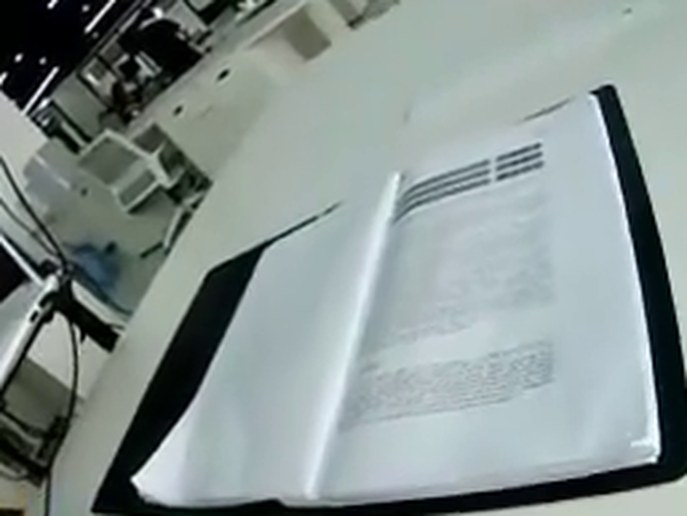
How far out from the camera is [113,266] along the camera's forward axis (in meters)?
3.753

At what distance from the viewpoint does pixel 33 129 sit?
4.101m

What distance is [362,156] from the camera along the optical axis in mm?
617

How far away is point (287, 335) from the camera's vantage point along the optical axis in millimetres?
440

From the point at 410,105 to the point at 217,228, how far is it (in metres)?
0.322

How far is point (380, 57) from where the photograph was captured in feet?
2.855

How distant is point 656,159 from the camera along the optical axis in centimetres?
31.3

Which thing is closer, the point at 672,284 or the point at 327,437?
the point at 672,284

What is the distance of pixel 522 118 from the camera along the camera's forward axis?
0.455m

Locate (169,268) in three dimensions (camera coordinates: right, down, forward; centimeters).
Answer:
(-25.6, 1.4, 80.7)

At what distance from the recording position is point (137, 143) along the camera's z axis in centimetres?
330.8

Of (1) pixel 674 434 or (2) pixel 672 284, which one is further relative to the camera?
(2) pixel 672 284

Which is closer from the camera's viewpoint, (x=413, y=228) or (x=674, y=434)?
(x=674, y=434)

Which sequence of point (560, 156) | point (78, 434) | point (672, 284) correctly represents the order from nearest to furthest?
point (672, 284), point (560, 156), point (78, 434)

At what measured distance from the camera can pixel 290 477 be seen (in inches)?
12.37

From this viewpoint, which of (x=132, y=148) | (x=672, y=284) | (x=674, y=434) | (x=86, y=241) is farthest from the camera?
(x=86, y=241)

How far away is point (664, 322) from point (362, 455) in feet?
0.559

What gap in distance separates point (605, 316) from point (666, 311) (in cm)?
3.1

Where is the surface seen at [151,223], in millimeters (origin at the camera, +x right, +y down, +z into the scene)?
(-1246, -236, 3526)

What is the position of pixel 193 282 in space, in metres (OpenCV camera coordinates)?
(-0.187, 0.029, 0.689)

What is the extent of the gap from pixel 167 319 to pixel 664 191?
55.9 centimetres

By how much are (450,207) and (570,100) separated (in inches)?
5.71

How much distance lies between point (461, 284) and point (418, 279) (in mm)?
38
